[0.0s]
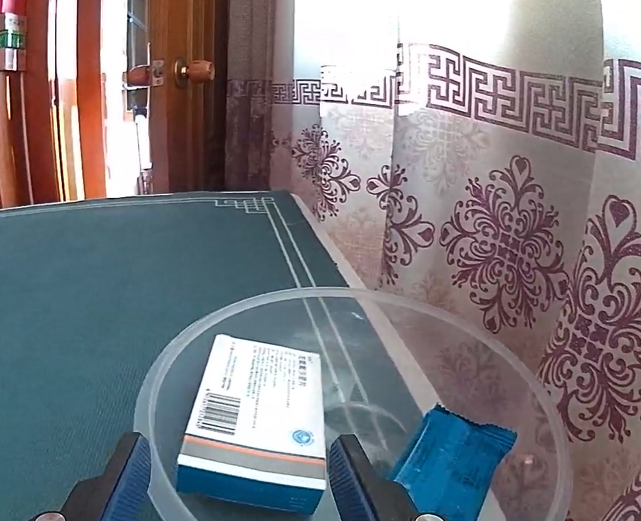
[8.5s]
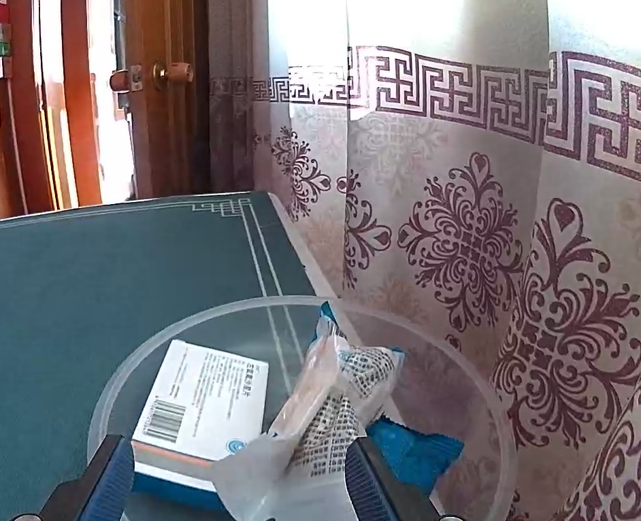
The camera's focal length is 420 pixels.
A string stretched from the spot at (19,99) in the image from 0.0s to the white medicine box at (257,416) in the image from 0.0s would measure 167.4 cm.
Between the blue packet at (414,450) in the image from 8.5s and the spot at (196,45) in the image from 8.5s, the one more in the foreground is the blue packet at (414,450) in the image from 8.5s.
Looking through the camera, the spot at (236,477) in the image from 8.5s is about 14.9 cm away.
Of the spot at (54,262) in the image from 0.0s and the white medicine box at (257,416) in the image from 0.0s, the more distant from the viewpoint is the spot at (54,262) in the image from 0.0s.
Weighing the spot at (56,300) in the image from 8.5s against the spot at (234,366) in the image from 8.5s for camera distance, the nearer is the spot at (234,366) in the image from 8.5s.
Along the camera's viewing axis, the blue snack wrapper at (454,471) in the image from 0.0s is 16.8 cm out.
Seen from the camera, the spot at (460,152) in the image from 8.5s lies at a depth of 31.3 cm.
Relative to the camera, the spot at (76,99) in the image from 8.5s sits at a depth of 219.4 cm.
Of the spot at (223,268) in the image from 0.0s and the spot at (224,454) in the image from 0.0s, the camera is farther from the spot at (223,268) in the image from 0.0s.
